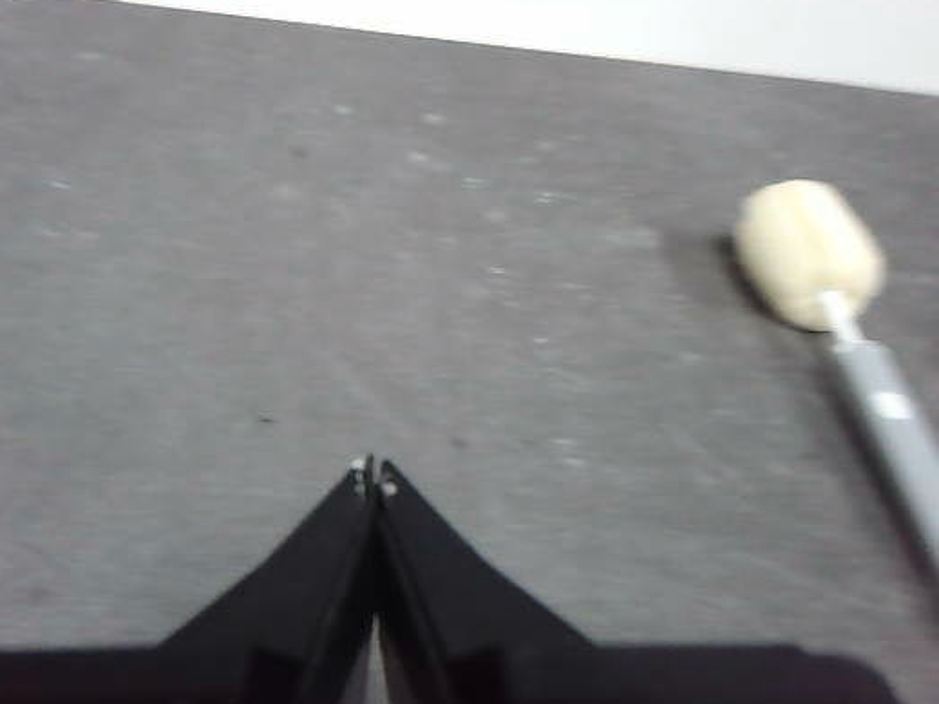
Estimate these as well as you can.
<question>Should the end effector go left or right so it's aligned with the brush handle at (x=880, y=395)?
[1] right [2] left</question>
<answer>1</answer>
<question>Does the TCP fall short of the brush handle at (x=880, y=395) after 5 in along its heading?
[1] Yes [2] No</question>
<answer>1</answer>
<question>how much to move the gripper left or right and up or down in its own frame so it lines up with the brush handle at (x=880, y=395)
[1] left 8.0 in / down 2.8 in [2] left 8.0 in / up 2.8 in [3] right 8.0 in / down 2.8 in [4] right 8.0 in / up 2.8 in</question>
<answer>3</answer>
